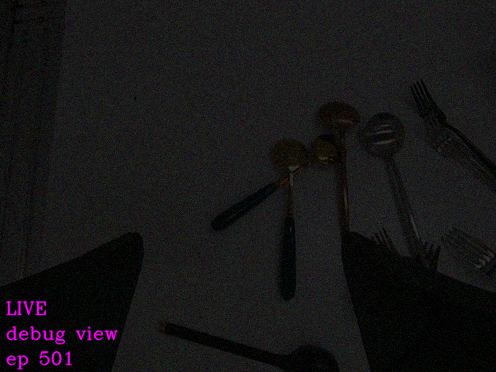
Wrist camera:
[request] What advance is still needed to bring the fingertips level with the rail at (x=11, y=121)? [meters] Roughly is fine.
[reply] Roughly 0.26m
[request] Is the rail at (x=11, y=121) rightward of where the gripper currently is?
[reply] No
